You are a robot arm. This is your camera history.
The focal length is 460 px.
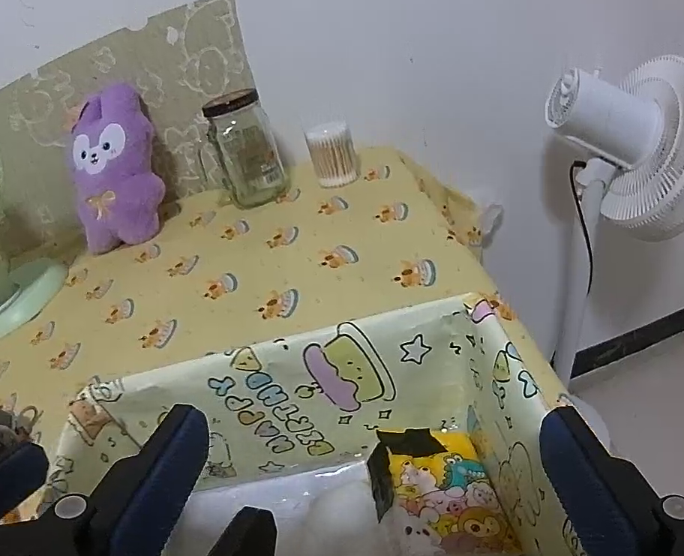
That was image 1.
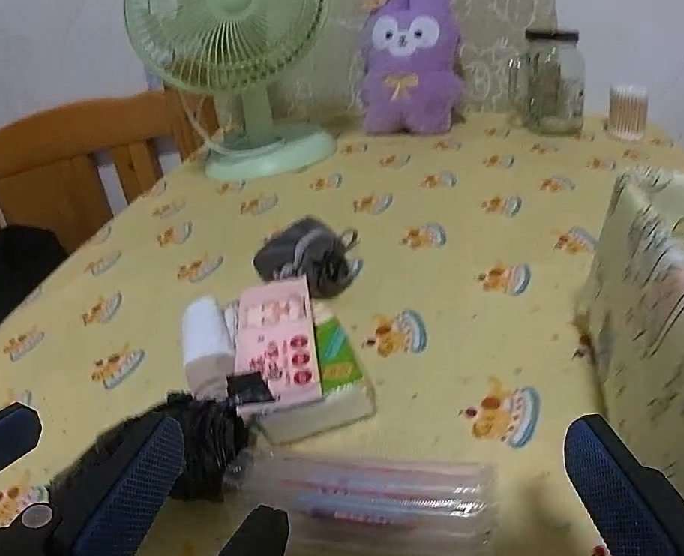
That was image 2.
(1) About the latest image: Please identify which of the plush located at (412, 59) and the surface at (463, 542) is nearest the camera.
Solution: surface at (463, 542)
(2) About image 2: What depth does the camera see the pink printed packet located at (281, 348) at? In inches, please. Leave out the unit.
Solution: 8.6
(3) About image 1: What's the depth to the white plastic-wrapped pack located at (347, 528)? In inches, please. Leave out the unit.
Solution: 7.0
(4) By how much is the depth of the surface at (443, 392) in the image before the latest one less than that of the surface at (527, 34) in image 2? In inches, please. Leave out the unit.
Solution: 11.2
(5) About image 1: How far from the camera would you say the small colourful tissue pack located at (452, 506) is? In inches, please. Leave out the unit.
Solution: 6.4
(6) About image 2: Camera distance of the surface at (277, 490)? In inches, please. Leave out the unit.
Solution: 6.6
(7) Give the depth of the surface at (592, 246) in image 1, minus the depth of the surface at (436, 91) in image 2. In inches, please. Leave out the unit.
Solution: 3.4
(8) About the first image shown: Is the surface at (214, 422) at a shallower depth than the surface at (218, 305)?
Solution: yes
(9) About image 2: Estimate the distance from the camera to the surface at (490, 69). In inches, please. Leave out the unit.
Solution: 24.2
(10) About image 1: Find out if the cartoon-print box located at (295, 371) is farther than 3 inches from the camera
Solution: yes
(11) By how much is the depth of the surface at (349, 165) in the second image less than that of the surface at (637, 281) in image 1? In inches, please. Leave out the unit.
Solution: 16.5
